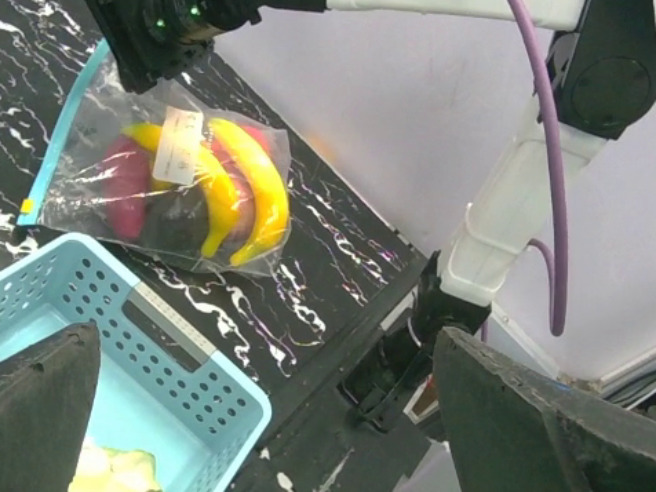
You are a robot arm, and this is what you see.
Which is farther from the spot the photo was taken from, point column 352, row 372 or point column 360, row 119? Point column 360, row 119
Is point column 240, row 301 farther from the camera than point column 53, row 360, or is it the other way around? Point column 240, row 301
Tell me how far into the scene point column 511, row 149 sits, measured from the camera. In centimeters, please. ~50.6 centimeters
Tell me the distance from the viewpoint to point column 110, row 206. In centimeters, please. ~56.4 centimeters
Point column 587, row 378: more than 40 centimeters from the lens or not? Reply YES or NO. YES
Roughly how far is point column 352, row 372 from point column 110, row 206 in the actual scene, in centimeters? ~30.3 centimeters
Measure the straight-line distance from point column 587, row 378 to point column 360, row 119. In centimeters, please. ~50.4 centimeters
